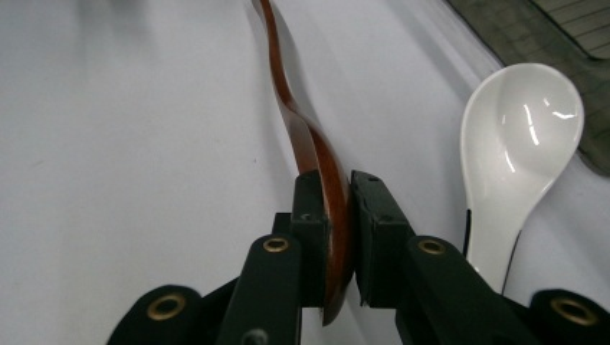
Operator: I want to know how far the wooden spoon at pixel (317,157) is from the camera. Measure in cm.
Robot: About 9.5 centimetres.
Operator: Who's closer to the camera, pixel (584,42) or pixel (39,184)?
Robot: Pixel (584,42).
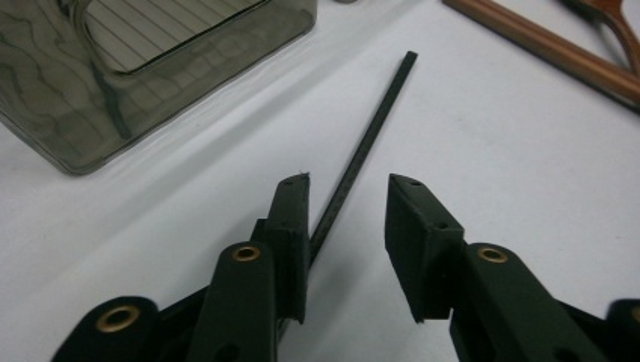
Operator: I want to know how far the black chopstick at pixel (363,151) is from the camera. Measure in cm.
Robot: About 15.1 centimetres.
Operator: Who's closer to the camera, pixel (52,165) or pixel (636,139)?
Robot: Pixel (52,165).
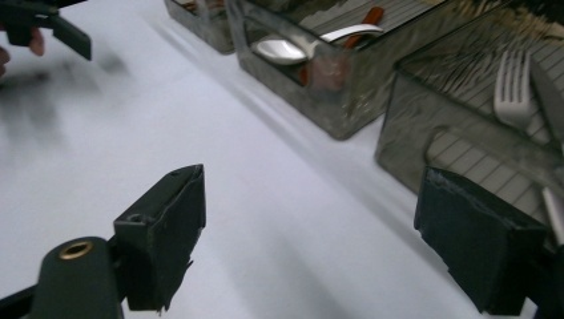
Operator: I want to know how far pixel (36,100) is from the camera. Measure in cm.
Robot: About 29.7 centimetres.
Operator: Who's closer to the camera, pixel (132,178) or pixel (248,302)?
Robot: Pixel (248,302).
